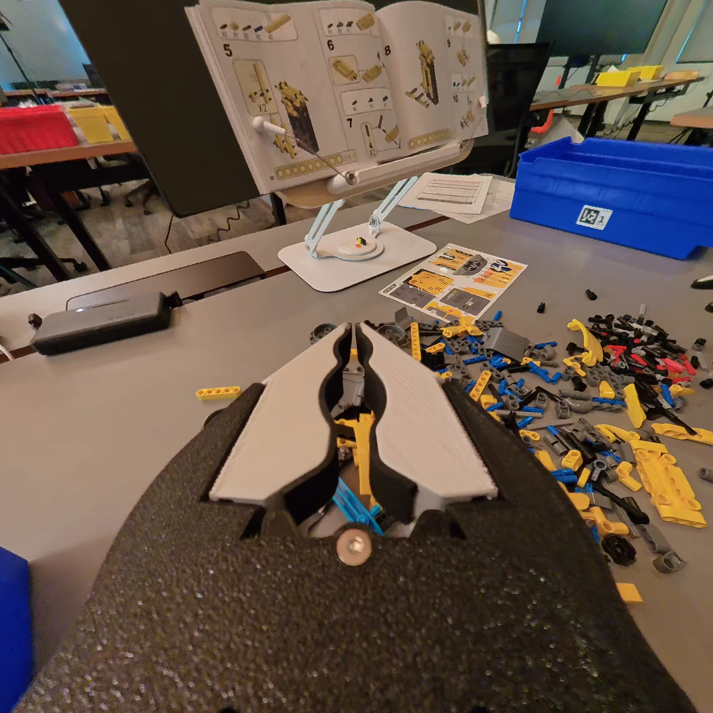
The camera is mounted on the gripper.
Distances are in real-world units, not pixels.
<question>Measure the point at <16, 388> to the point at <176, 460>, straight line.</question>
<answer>374 mm.</answer>
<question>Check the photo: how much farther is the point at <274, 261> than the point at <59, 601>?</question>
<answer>303 mm.</answer>
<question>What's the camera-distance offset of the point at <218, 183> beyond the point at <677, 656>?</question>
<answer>94 mm.</answer>
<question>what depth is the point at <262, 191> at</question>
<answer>265 mm.</answer>
